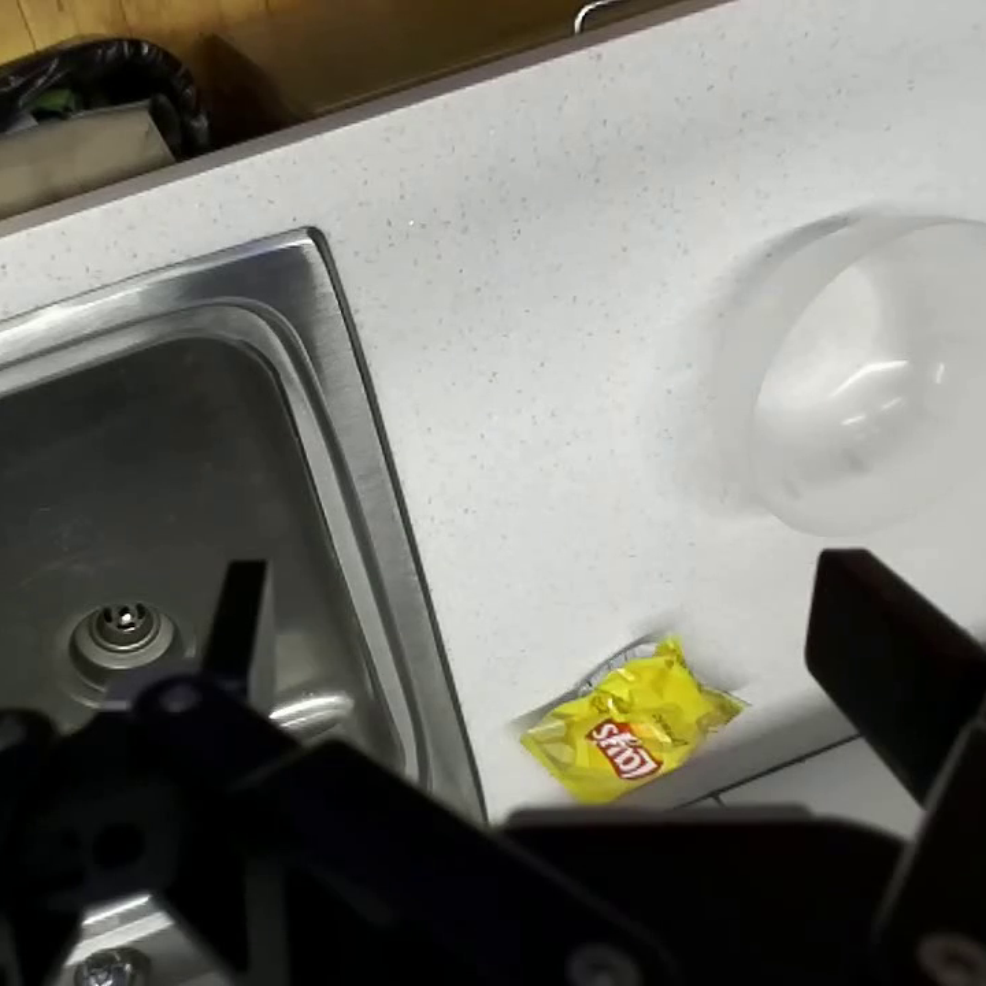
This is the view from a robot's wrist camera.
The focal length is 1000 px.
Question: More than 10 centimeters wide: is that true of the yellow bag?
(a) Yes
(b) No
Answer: (a)

